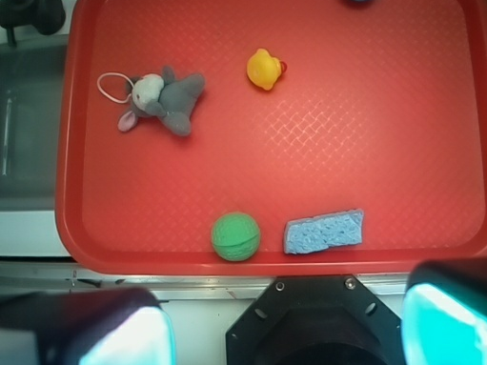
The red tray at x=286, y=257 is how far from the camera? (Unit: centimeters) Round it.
About 27 centimeters from the camera.
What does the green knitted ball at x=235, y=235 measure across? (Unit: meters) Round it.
It measures about 0.04 meters.
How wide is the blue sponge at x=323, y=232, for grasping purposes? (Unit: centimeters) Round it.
It measures about 3 centimeters.
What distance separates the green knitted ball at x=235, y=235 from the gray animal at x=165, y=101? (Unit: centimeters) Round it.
That's roughly 12 centimeters.
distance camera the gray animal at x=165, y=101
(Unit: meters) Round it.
About 0.26 meters from the camera.
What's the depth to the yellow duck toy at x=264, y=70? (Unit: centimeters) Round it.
27 centimeters.
